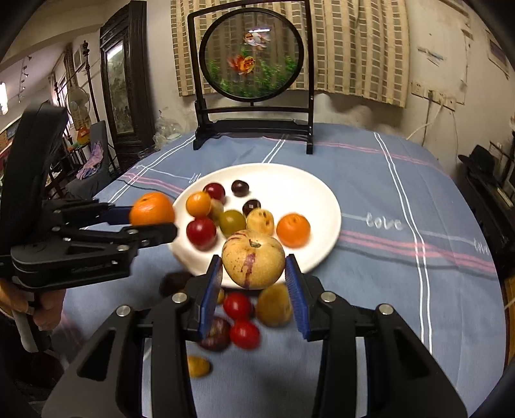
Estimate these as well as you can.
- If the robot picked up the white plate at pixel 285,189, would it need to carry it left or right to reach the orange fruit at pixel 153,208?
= left
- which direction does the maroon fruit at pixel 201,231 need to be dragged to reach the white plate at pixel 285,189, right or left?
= right
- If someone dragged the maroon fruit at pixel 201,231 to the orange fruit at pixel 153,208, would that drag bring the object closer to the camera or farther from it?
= closer
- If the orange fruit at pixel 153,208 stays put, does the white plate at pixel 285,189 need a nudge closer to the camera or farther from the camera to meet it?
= closer
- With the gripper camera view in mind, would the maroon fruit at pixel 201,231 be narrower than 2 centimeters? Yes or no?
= No.
